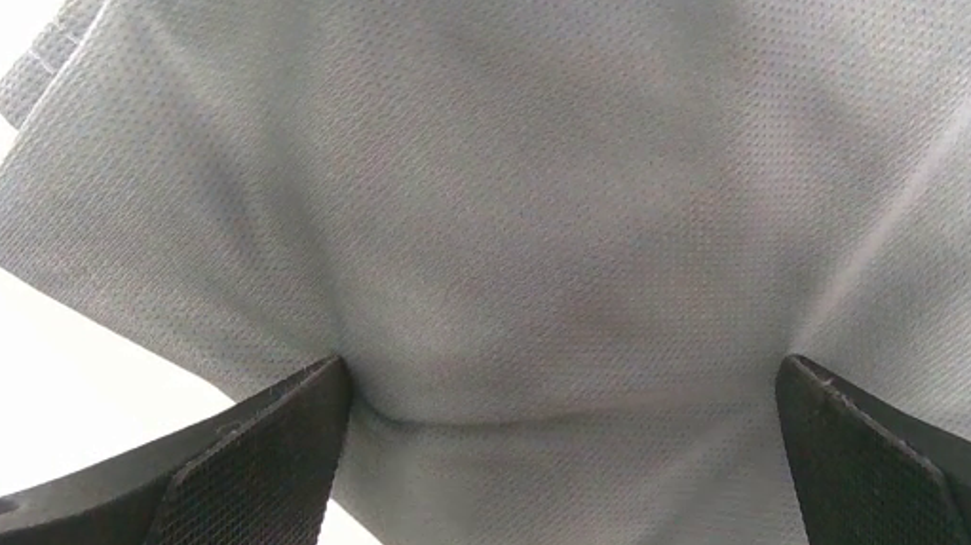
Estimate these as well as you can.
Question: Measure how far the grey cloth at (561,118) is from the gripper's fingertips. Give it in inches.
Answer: Around 2.0 inches to the grey cloth.

